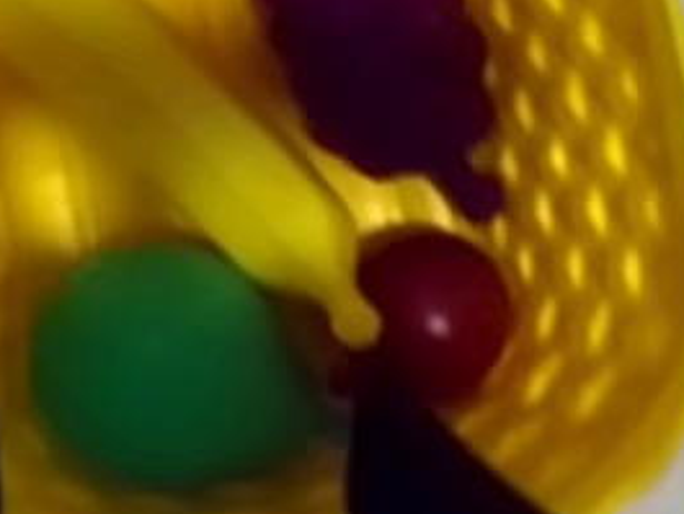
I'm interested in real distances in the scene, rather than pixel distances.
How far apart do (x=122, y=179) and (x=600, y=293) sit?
13.0cm

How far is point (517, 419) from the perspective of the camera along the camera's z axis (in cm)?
25.8

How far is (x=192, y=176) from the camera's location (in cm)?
24.5

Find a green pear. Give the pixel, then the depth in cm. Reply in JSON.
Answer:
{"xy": [169, 362], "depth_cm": 22.0}

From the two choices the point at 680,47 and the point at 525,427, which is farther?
the point at 525,427

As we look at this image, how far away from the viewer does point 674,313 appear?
0.226 metres

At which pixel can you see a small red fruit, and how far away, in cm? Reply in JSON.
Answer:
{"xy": [445, 313], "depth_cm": 25.4}

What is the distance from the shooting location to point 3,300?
0.795 ft

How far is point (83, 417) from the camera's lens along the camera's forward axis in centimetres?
22.0

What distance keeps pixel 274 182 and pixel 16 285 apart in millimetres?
73

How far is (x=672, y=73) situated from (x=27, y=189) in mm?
169

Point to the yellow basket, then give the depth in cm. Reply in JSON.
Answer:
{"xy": [610, 171], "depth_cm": 24.4}

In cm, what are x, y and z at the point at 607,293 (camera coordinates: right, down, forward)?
(6.8, 1.0, 25.2)

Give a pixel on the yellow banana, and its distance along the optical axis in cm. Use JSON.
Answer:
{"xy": [150, 114], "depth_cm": 24.4}

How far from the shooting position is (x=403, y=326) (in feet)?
0.829

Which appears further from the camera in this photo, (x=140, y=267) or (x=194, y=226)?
(x=194, y=226)

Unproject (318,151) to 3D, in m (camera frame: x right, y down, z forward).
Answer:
(-0.007, -0.030, 0.285)

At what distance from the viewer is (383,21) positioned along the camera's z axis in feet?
0.784

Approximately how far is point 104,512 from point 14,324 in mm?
55

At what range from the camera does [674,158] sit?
220 millimetres

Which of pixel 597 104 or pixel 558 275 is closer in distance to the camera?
pixel 597 104
